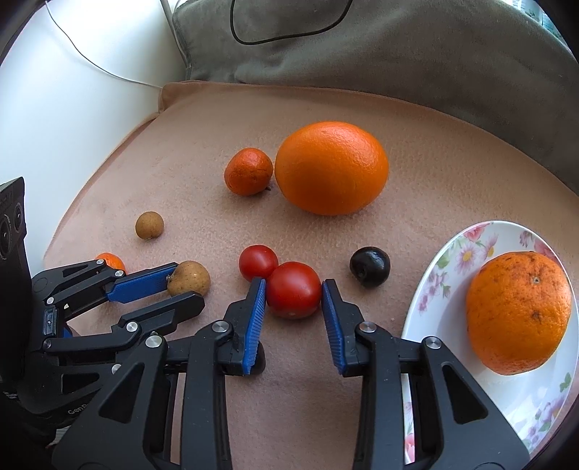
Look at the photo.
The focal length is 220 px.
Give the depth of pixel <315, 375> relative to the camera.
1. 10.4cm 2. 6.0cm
1. 10.4cm
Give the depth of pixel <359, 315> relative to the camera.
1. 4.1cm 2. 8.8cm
2. 8.8cm
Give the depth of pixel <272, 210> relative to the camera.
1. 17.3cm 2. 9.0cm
1. 17.3cm
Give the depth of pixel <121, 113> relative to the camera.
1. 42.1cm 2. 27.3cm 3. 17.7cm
2. 27.3cm
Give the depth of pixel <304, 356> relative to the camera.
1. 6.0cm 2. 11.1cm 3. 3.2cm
2. 11.1cm
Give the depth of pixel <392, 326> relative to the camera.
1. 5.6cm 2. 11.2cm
2. 11.2cm
